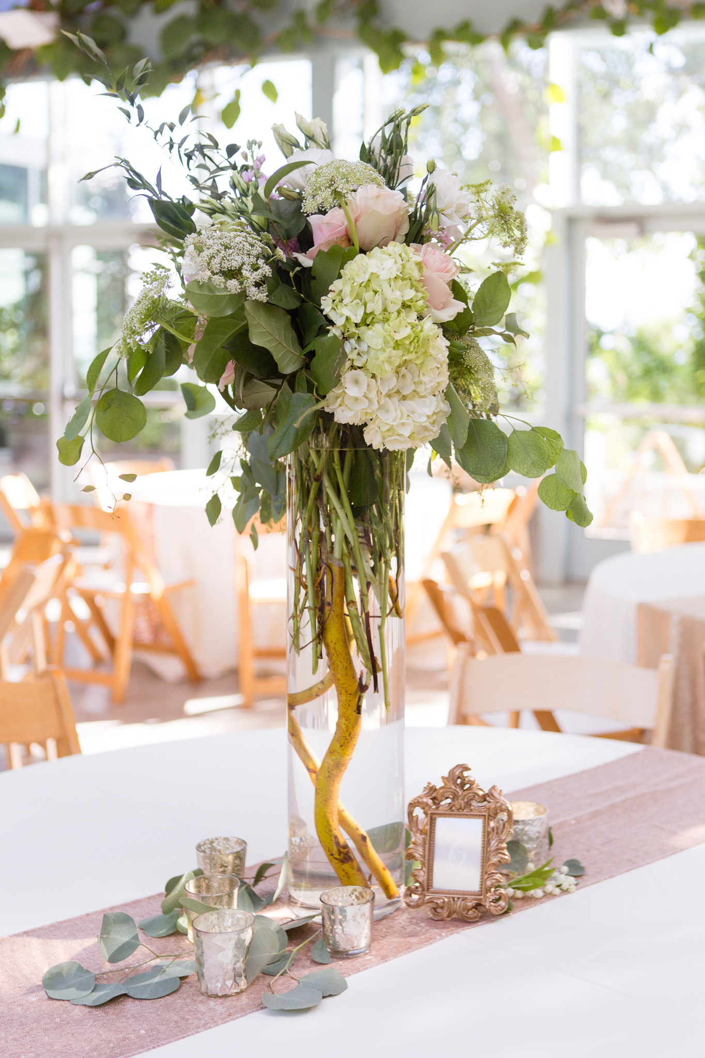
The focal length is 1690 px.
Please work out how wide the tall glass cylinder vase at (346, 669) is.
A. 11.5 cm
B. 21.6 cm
A. 11.5 cm
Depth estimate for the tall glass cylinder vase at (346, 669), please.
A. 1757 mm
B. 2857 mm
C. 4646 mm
A. 1757 mm
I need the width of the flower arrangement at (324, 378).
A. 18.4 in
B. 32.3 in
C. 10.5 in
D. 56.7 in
A. 18.4 in
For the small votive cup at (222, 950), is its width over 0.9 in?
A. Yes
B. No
A. Yes
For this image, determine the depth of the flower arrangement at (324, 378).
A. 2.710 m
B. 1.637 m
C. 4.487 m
B. 1.637 m
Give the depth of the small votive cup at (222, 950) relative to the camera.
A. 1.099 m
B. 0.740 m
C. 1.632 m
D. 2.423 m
C. 1.632 m
